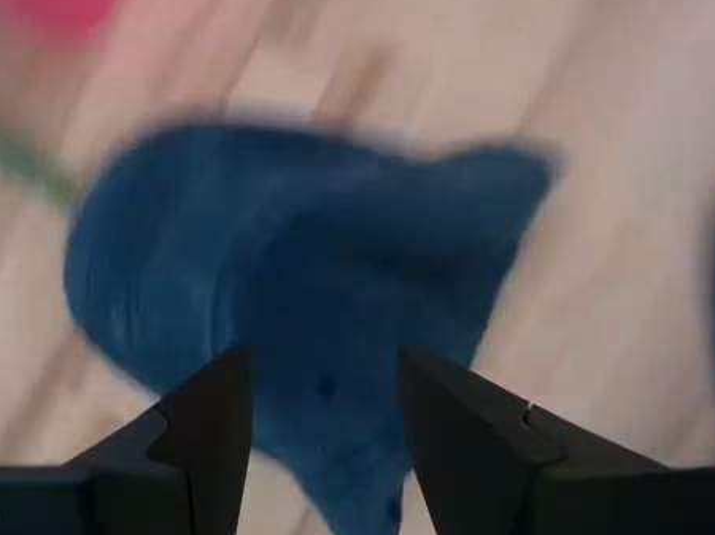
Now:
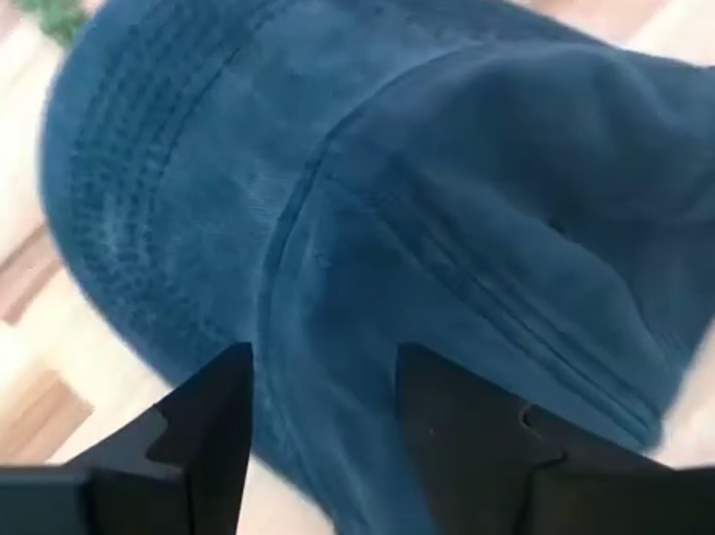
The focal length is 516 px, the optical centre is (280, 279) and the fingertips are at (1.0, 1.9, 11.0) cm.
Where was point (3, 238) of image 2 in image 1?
[52, 340]
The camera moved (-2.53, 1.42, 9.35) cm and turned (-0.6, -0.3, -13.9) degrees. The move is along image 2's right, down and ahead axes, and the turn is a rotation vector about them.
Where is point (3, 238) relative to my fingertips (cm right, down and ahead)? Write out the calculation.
In image 1: (52, 340)
Lens distortion: small
Without the rotation = (52, 340) rotated by (0.6, 0.3, 13.9) degrees = (48, 278)
Disparity in x = 48 - 3 = 45 px
Pixels from centre = 48 - 280 = -232 px
Depth = (focal length * move right - pixels from centre * move ahead) / disparity = (516 * (-2.53) - (-232) * 9.35) / 45 = (-1305.48 - (-2169.2)) / 45 = 863.72 / 45 = 19.2 cm
Right of the camera = (x - centre x) * depth / focal length = (3 - 280) * 19.2 / 516 = -10.3 cm
Down from the camera = (y - centre y) * depth / focal length = (238 - 279) * 19.2 / 516 = -1.5 cm
Offset = (right, down, depth) - fingertips = (-10.3, -1.5, 19.2) - (1.0, 1.9, 11.0) = (-11.3, -3.4, 8.2) cm
Would the fingertips close on that exact spot? no
